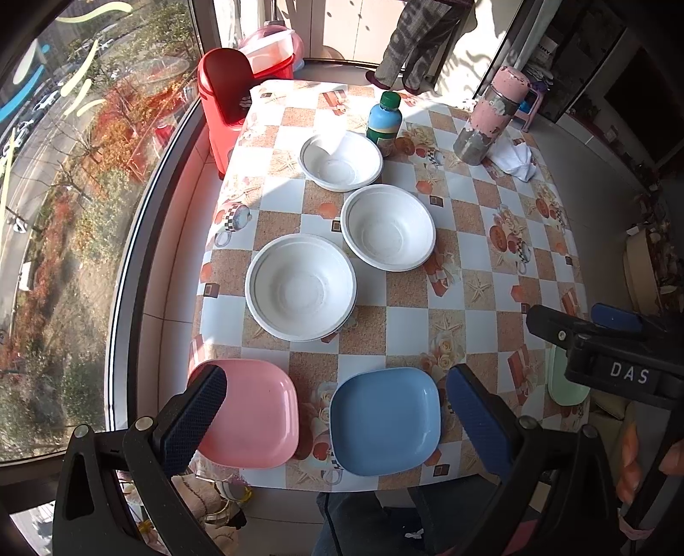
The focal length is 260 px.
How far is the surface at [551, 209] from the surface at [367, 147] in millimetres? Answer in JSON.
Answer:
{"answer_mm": 465}
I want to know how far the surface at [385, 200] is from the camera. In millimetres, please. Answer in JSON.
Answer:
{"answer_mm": 355}
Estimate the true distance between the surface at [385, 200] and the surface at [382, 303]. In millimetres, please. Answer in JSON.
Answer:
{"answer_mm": 145}
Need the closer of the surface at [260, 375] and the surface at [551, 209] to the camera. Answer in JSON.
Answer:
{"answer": "surface at [260, 375]"}
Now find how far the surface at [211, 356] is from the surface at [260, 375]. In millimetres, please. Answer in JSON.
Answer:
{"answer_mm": 71}
